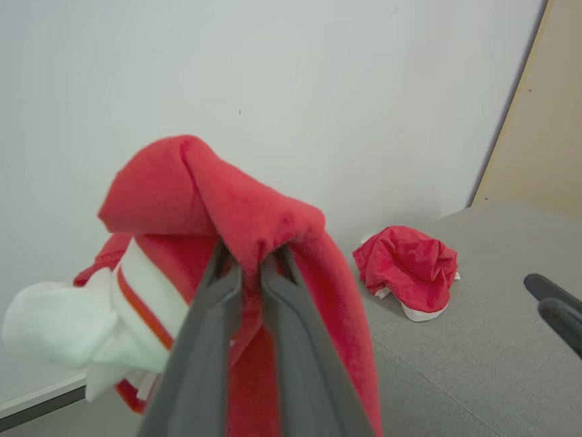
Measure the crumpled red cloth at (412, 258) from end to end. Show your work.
Real size ≈ 11.0 cm
Opposite edges: (391, 293), (427, 236)
Apparent size = sqrt((427 - 391)^2 + (293 - 236)^2) = 67 px
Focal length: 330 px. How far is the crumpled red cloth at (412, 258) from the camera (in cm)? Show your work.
Distance = focal length * real size / apparent size = 330 * 11.0 / 67 = 54.2 cm
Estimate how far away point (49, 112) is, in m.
0.465
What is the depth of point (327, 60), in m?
0.724
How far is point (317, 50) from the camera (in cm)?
69.8
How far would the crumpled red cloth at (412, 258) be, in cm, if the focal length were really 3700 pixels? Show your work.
Distance = focal length * real size / apparent size = 3700 * 11.0 / 67 = 607.5 cm
